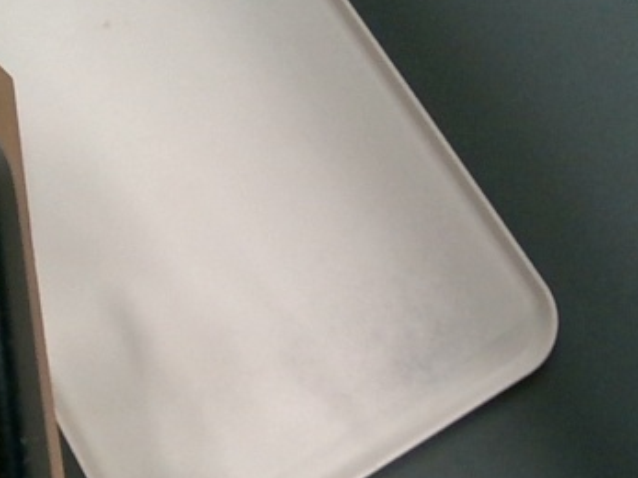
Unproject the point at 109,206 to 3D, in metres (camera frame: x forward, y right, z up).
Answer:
(0.419, -0.126, 0.019)

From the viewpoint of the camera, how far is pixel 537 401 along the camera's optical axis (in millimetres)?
399

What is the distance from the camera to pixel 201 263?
0.413 metres

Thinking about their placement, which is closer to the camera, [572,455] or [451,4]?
[572,455]

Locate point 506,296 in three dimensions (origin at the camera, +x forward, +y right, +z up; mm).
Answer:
(411, 106, -33)

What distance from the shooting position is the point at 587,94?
1.430 ft

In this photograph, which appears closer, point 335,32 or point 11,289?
point 11,289

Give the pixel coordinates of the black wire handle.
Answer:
(13, 372)

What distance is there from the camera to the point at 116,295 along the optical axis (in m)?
0.408

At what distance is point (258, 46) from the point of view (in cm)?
44.1

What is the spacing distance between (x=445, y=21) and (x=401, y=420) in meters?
0.243

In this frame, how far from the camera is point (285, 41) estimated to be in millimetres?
442

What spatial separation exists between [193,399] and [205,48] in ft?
0.703

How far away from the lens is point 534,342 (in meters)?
0.405

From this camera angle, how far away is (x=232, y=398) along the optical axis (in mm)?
397

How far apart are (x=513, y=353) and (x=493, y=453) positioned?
0.056 m

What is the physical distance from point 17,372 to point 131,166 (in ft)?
1.019

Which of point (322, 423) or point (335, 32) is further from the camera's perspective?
point (335, 32)
